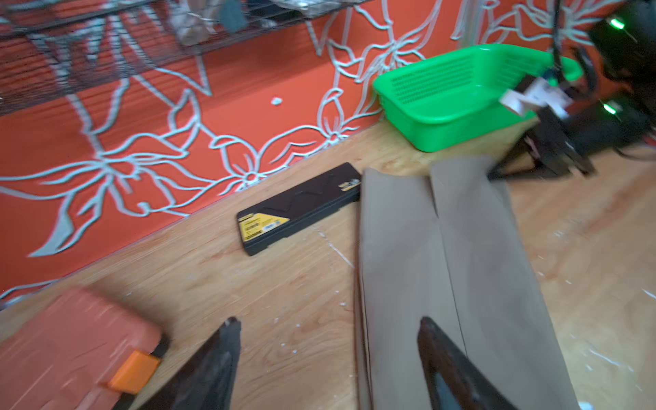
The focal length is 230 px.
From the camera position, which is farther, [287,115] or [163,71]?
[287,115]

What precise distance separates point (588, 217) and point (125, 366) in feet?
2.057

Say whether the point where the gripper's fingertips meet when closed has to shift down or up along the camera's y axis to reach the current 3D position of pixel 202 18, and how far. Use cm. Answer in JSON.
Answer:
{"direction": "up", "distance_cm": 24.7}

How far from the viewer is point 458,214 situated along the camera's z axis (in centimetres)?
36.1

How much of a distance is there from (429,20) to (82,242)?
882mm

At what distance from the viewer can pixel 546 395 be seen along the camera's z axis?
0.219 metres

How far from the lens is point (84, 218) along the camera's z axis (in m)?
0.414

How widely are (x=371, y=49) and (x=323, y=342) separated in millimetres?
564

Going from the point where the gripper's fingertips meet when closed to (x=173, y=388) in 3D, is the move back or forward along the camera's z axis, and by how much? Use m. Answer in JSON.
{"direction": "back", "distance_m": 0.033}

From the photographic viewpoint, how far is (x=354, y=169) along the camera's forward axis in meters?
0.459

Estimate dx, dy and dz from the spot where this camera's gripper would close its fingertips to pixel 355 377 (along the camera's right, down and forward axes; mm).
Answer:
(26, 135, 158)

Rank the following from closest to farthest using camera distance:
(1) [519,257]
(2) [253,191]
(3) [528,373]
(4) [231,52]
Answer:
1. (3) [528,373]
2. (1) [519,257]
3. (4) [231,52]
4. (2) [253,191]

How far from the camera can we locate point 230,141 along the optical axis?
48.1 centimetres

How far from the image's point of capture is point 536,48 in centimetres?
55.0

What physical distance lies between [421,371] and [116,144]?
548 mm

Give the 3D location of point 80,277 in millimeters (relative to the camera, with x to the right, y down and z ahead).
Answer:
(-452, 134, 412)

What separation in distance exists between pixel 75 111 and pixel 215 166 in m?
0.208

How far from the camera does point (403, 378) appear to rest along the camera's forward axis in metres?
0.246

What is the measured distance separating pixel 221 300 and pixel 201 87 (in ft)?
1.121

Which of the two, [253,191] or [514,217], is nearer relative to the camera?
[514,217]

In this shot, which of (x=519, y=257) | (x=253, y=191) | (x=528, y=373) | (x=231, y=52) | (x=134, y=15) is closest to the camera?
(x=528, y=373)

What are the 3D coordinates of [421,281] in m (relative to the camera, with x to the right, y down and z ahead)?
(0.121, 0.106, 0.313)

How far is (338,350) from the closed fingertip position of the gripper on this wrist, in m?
0.215

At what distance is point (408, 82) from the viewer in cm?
60.1

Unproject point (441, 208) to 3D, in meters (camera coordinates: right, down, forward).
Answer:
(0.179, 0.016, 0.374)

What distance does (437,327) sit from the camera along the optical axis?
8.5 cm

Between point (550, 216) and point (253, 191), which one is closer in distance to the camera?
point (550, 216)
